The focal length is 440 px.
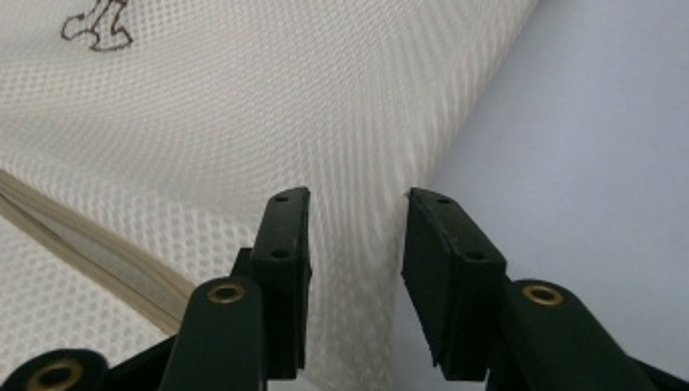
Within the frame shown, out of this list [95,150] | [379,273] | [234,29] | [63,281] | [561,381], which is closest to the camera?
[561,381]

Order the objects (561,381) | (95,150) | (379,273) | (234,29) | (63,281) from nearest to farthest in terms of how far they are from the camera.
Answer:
(561,381) < (379,273) < (63,281) < (95,150) < (234,29)

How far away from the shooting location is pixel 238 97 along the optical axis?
191mm

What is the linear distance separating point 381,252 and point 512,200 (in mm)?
69

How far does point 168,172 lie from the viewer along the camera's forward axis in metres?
0.164

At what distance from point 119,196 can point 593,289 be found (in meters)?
0.160

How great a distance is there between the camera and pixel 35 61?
201 mm

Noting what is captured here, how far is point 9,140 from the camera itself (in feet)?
0.573

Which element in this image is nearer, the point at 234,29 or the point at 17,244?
the point at 17,244

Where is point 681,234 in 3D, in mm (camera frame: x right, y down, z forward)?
(111, 13, 149)

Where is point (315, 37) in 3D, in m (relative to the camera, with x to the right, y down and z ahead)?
(-0.013, -0.071, 0.199)

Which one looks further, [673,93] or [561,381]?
[673,93]

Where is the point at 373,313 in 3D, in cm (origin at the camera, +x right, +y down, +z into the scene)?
(0.7, 2.9, 10.7)

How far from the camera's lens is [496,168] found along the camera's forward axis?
164 millimetres

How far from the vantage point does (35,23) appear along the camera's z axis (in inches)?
8.62

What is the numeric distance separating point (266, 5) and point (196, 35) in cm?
3.7

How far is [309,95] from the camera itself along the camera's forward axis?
7.22 inches

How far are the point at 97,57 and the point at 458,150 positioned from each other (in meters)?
0.173

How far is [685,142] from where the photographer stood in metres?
0.167

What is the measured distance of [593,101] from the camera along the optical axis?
17.8 centimetres

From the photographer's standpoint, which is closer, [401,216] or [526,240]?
[401,216]

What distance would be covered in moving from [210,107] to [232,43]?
0.126 feet

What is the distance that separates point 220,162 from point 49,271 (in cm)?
7.1
